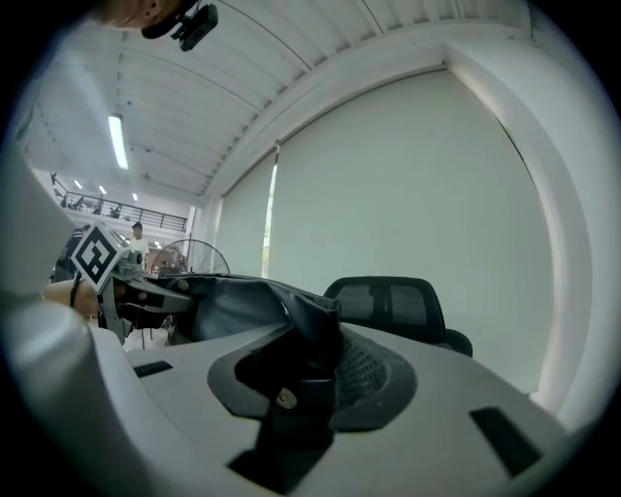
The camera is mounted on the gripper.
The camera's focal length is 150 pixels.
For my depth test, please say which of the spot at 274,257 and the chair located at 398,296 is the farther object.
The spot at 274,257
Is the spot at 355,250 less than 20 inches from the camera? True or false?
False
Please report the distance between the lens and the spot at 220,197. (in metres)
Approx. 2.69 metres
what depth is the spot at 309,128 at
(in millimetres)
Approx. 1251 millimetres
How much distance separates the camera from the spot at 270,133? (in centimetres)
Approx. 145 centimetres
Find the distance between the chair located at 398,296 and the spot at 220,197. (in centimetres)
Approx. 339 centimetres
